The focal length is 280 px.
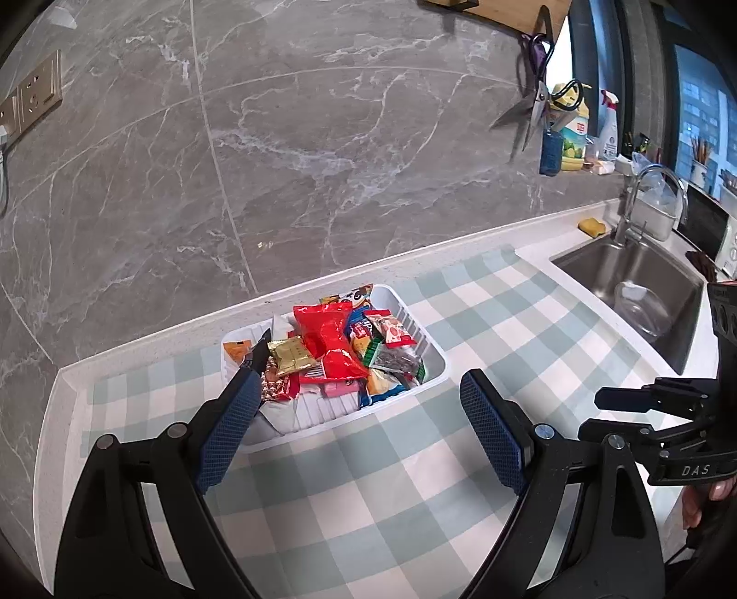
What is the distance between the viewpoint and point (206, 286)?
35.3 centimetres

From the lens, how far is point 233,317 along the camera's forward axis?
39.1 cm

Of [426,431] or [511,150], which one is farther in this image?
[511,150]

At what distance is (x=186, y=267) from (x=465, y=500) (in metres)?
0.452

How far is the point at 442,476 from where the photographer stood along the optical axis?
0.286 m

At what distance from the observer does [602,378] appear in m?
0.358

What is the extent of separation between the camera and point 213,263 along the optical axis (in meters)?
0.343

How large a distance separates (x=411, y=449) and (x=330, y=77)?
492 mm

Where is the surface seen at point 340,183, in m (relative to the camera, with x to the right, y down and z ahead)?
(-0.041, -0.169, 0.382)

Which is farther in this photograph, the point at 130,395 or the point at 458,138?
the point at 458,138

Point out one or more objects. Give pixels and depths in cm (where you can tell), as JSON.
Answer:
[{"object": "white plastic basket", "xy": [433, 343]}, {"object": "green-and-white checked cloth", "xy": [369, 498], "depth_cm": 27.3}, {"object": "gold packet", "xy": [293, 355]}, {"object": "yellow sponge", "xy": [592, 227]}, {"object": "large red packet", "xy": [330, 334]}, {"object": "small red-and-white packet", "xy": [392, 328]}]

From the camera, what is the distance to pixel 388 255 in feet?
1.543

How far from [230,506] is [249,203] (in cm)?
38.9

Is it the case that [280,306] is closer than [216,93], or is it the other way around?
[216,93]

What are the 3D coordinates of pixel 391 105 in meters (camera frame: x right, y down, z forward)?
(0.032, -0.290, 0.352)

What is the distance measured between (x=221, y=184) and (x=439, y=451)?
43.6 cm

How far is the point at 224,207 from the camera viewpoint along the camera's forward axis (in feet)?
1.081

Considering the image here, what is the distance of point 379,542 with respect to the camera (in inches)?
9.04
